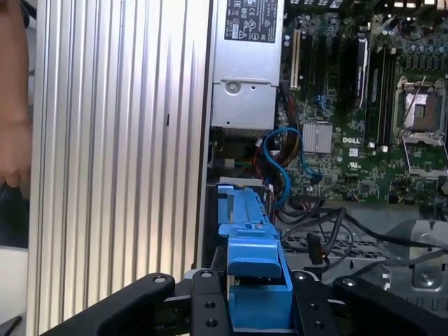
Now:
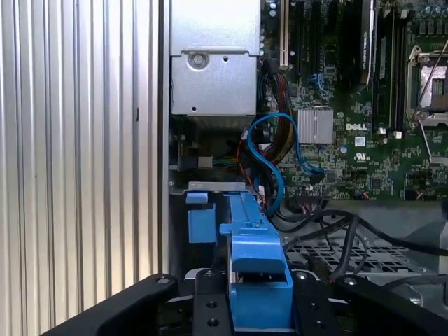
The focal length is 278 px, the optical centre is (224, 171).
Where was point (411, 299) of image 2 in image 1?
[384, 275]
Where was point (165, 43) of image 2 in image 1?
[210, 73]
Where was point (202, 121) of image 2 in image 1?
[230, 131]
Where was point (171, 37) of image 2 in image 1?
[214, 69]
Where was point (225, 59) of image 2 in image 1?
[253, 88]
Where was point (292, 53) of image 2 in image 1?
[301, 77]
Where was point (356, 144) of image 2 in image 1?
[350, 154]
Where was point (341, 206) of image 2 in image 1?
[335, 205]
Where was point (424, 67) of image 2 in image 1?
[409, 94]
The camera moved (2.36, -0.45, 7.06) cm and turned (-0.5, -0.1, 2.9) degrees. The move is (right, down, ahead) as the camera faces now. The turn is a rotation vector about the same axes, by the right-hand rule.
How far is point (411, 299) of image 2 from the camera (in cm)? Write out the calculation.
Same point in image 1: (384, 275)
Lens distortion: small
With the camera's turn undone = (384, 275) rotated by (0.5, 0.1, -2.9) degrees = (389, 264)
Parallax in y = 264 - 299 = -35 px
Pixels from centre = 264 - 171 = 93 px
Depth = (focal length * move down - pixels from centre * move ahead) / parallax = (278 * (-0.45) - 93 * 7.06) / (-35) = (-125.1 - 656.58) / (-35) = -781.68 / (-35) = 22.3 cm
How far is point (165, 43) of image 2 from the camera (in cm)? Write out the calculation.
Same point in image 1: (210, 73)
Lens distortion: small
With the camera's turn undone = (210, 73) rotated by (0.5, 0.1, -2.9) degrees = (205, 71)
Parallax in x = 205 - 165 = 40 px
Pixels from centre = 205 - 224 = -19 px
Depth = (focal length * move right - pixels from centre * move ahead) / parallax = (278 * 2.36 - (-19) * 7.06) / 40 = (656.08 - (-134.14)) / 40 = 790.22 / 40 = 19.8 cm
